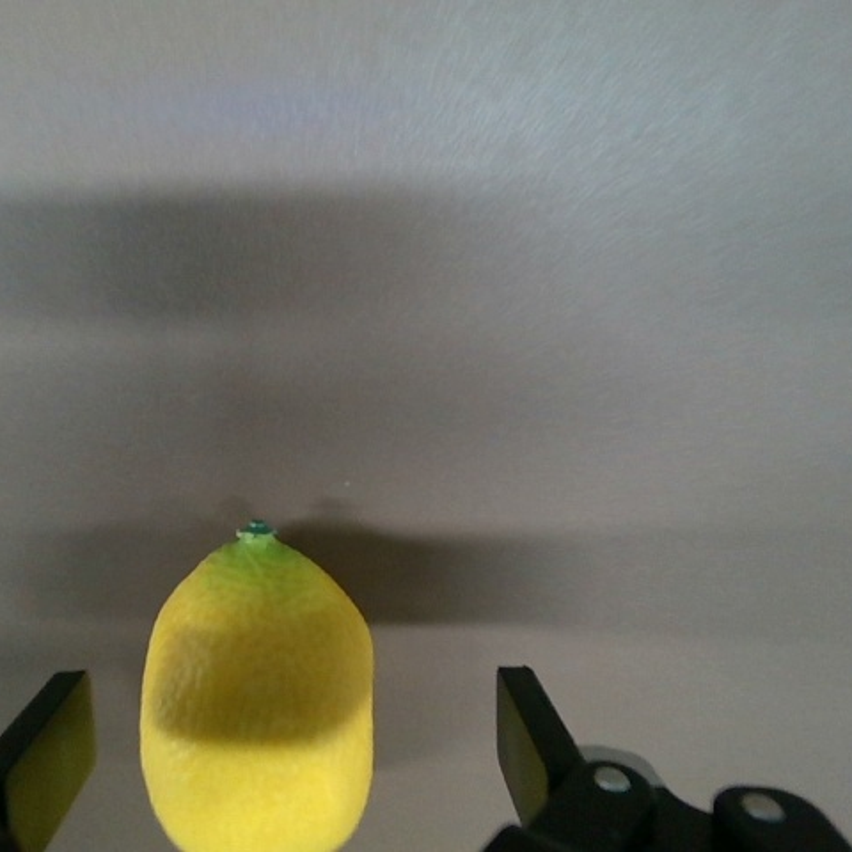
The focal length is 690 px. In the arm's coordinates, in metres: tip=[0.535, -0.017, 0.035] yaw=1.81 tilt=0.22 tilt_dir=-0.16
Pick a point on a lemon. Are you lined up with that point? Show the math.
Lemon: pixel (258, 710)
Going straight down, the gripper lands at: (296, 678)
Offset right in the picture ≈ -0.006 m
Offset up in the picture ≈ 0.004 m
Picture right, in the arm's axes = (cos(yaw), sin(yaw)) = (cos(1.81), sin(1.81)) = (-0.237, 0.972)
Picture up, in the arm's axes = (-sin(yaw), cos(yaw)) = (-0.972, -0.237)
Move = offset right × picture right + offset up × picture up = -0.006 × (-0.237, 0.972) + 0.004 × (-0.972, -0.237) = (-0.002, -0.007) m
Target = tip + move = (0.535, -0.017) + (-0.002, -0.007) = (0.533, -0.024) m
Length of the move = √((-0.002)² + (-0.007)²) = 0.007 m
Lined up (within 0.02 m)? 0.007 < 0.02, so yes
